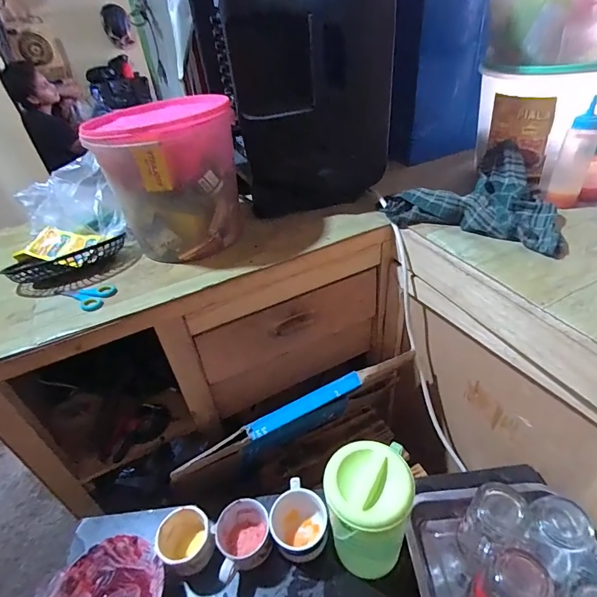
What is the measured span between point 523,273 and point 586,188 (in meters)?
0.321

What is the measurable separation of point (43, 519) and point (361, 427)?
1.349 metres

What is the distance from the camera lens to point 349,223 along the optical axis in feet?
2.594

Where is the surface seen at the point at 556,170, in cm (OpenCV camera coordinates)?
(51.1, -25.4, 77.1)

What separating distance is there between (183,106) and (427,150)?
0.730 meters

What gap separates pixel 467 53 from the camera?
1.043m

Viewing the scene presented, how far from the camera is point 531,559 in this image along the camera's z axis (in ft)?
1.544

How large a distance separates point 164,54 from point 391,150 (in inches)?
39.04

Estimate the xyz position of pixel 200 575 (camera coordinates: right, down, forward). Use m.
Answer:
(-0.149, 0.420, 0.589)

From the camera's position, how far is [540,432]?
0.670 meters

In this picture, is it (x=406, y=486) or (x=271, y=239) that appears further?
(x=271, y=239)

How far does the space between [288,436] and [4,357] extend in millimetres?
531

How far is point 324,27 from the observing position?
0.701 m

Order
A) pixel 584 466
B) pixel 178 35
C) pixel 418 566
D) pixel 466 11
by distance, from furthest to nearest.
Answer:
pixel 178 35
pixel 466 11
pixel 584 466
pixel 418 566

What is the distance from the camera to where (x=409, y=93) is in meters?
0.876

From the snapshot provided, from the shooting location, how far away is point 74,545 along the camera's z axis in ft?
2.168

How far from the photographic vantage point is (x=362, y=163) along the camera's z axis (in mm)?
890

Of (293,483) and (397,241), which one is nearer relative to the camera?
(293,483)

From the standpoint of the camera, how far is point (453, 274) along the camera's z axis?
681mm

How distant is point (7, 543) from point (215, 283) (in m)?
1.461

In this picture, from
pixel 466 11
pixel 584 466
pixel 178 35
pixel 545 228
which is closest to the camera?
pixel 584 466

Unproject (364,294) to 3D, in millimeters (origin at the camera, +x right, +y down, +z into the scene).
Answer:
(149, -10, 881)
